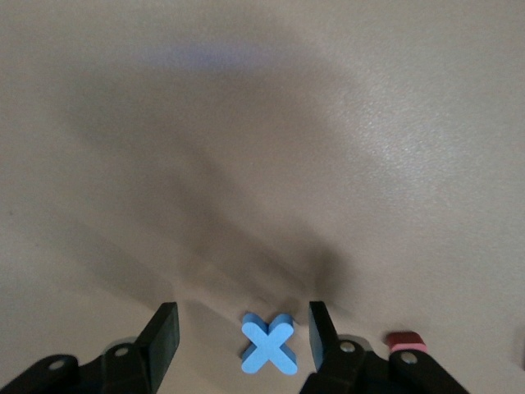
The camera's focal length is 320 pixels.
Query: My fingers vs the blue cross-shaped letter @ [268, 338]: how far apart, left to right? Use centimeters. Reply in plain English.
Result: Relative to the jaws, the side-to-side position of the blue cross-shaped letter @ [268, 338] is 1.3 cm to the right.
